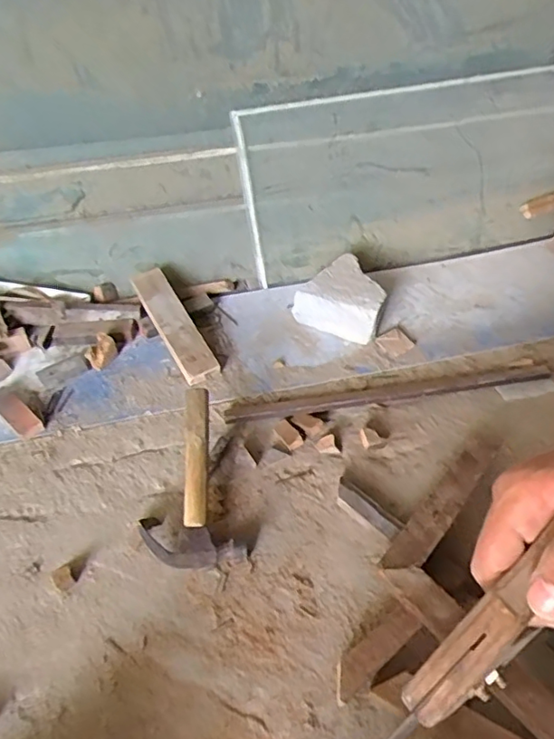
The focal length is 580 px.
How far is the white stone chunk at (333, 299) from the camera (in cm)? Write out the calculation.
Edge pixels: (295, 292), (378, 322)
Actual span: about 14.1 cm
Span in pixels = sqrt((378 - 295)^2 + (322 - 292)^2) = 88 px
Distance = focal length * actual span / span in pixels = 580 * 14.1 / 88 = 92.9 cm
